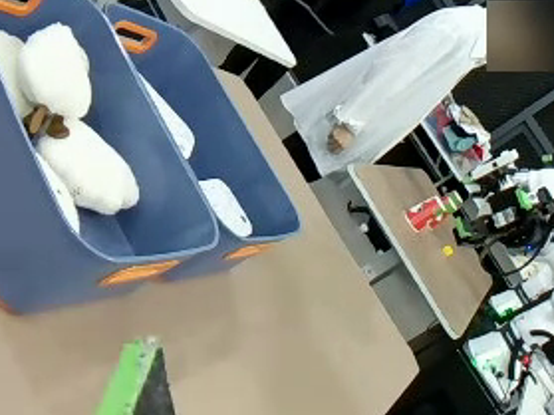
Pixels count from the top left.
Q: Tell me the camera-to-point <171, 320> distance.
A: approx. 0.65m
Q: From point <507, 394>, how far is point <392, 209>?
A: approx. 0.68m
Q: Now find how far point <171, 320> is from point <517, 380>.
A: approx. 1.79m
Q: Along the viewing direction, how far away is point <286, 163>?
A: approx. 1.18m
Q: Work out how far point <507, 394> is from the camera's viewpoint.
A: approx. 2.05m
